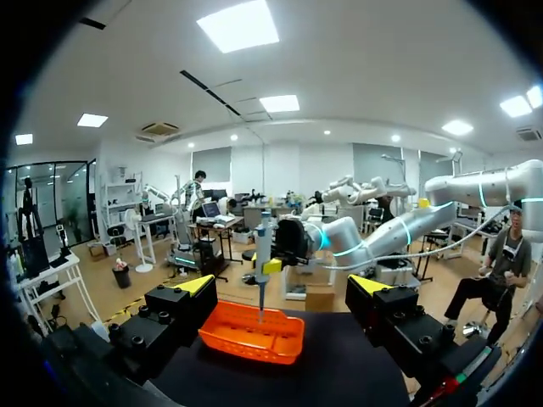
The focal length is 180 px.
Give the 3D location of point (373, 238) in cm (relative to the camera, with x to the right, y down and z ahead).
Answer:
(28.6, 8.0, 49.3)

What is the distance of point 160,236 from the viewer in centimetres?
390.0

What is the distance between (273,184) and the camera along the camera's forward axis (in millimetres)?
4882

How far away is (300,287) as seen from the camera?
2.03 metres

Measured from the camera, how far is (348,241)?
49.6 cm

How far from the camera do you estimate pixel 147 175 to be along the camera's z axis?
404.7cm

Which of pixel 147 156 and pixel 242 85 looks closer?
pixel 242 85

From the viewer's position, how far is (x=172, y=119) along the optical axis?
272.2 cm

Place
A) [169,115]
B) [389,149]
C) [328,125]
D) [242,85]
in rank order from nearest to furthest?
[242,85] < [169,115] < [328,125] < [389,149]

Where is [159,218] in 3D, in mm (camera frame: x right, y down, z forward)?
(-2062, 103, 2603)

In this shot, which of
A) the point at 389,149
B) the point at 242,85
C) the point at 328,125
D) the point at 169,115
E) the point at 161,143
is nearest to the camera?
the point at 242,85

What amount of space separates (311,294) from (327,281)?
2.170 feet

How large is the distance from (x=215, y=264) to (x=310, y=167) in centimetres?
357.9

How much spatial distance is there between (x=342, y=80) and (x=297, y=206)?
2.73m

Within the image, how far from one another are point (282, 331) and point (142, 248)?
3.72 m

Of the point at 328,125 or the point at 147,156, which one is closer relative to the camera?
the point at 328,125

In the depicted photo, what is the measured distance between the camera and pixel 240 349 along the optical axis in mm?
354

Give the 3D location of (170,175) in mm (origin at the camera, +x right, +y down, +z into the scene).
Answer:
(-3570, -1185, 4994)

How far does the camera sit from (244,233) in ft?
12.00

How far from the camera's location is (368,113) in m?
2.74

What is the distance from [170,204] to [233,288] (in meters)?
1.53

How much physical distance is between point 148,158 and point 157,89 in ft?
10.70

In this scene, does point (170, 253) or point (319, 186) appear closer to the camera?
point (170, 253)
